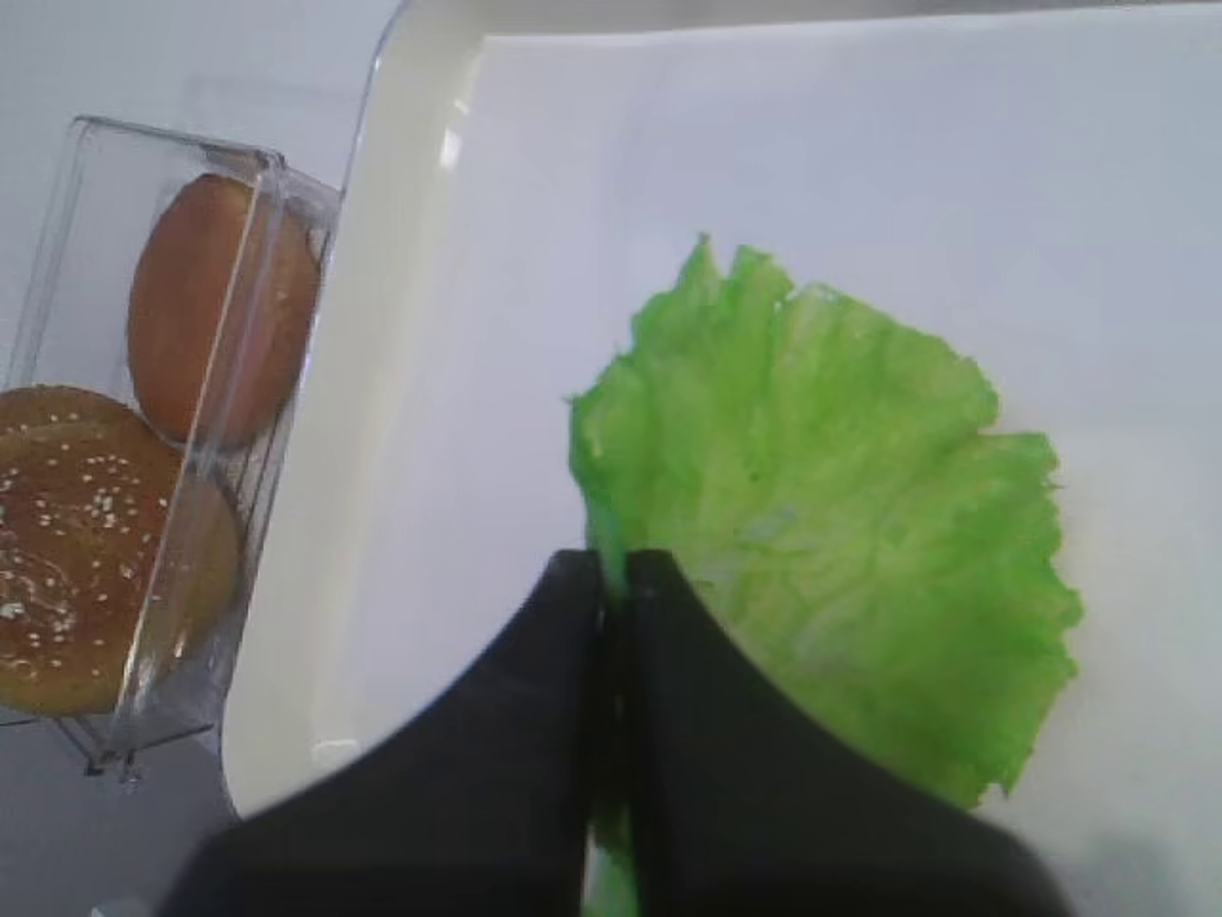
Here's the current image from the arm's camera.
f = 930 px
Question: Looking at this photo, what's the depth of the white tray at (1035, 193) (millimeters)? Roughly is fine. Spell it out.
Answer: One hundred eighty-five millimetres

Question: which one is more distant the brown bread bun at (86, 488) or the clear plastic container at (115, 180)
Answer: The clear plastic container

